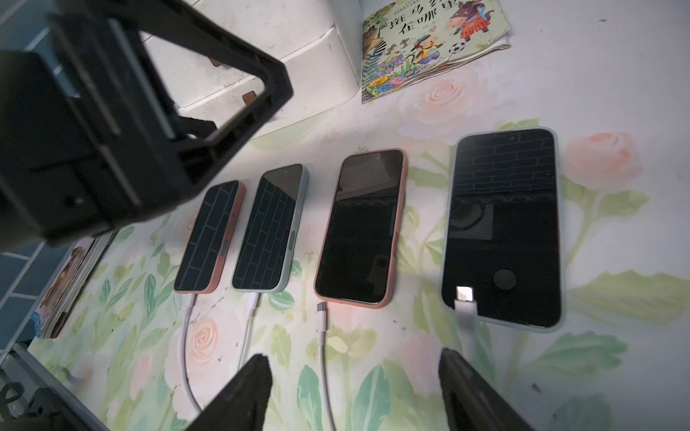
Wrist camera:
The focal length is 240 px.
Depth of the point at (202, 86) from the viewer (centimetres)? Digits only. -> 32.0
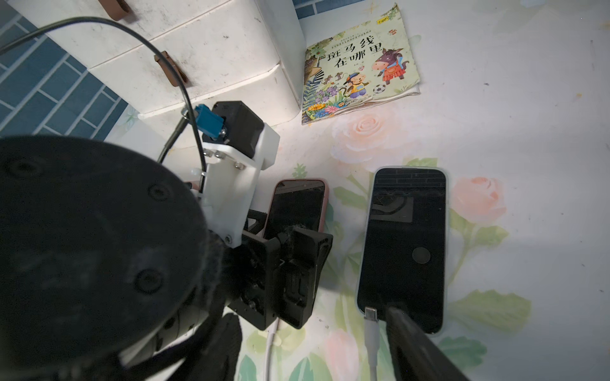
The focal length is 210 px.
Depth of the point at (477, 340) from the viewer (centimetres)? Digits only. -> 16.8
